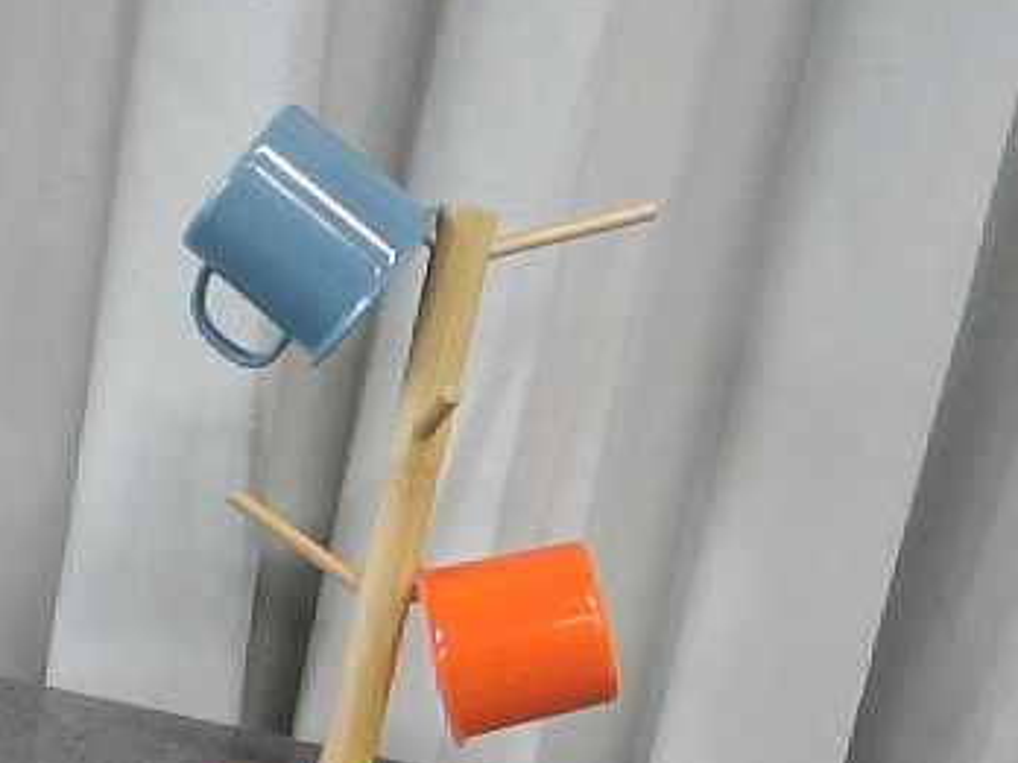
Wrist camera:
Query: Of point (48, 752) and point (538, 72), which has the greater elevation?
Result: point (538, 72)
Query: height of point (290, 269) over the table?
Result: roughly 25.7 cm
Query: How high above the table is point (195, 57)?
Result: roughly 31.7 cm
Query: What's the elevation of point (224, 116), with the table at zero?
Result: roughly 29.5 cm
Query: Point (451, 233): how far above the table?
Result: roughly 27.8 cm
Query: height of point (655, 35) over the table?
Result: roughly 36.6 cm
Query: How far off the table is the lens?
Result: roughly 32.3 cm
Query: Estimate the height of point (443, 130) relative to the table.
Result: roughly 30.8 cm
